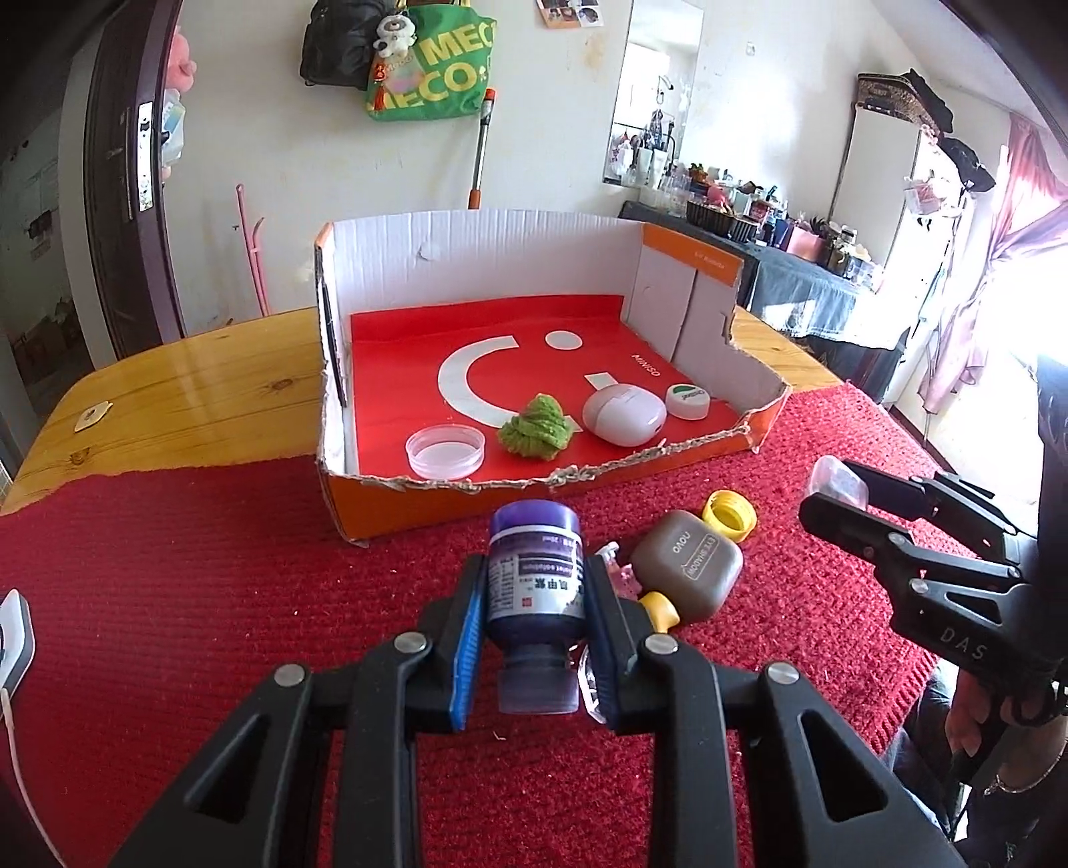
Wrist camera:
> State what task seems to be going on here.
Small items seem to be getting picked up from the table with grippers and put into a cardboard box.
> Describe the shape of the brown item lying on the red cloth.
It is a square with rounded corners.
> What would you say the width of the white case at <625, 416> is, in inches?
1.8 inches
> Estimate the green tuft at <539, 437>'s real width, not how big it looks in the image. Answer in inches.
1.4 inches
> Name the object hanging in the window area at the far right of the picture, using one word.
Curtain
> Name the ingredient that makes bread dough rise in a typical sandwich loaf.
Yeast
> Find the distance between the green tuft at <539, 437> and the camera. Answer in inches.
8.6 inches
